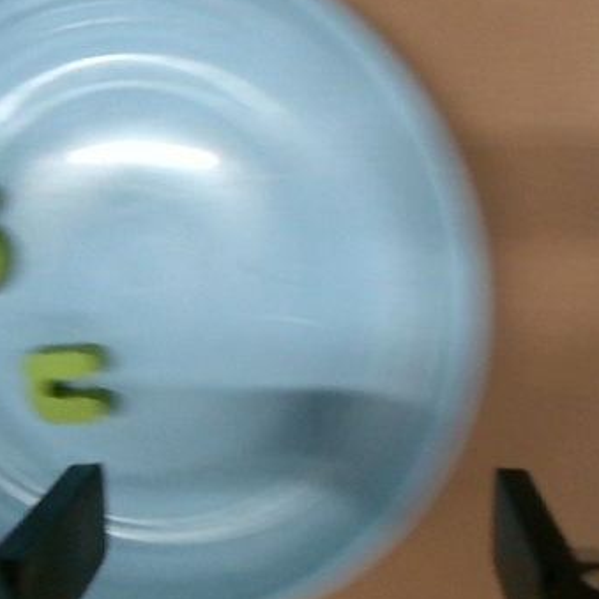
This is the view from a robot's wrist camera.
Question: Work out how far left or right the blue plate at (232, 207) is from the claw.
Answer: left by 22 mm

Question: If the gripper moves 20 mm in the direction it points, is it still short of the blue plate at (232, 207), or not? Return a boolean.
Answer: true

